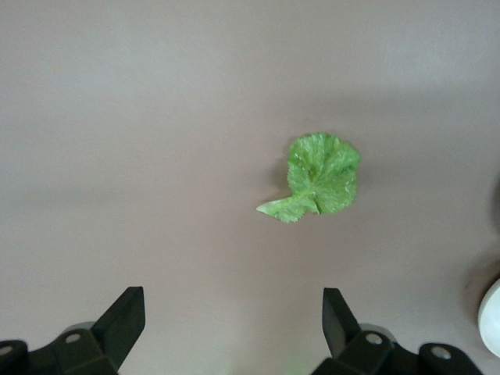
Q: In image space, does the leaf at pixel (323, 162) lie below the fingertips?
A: Nope
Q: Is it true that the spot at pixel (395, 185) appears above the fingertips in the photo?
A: Yep
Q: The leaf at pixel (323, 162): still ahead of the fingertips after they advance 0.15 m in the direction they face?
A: Yep
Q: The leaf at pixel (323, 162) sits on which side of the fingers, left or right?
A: Right
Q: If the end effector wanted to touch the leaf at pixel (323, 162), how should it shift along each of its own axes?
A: 0.117 m right / 0.080 m up / 0.297 m forward
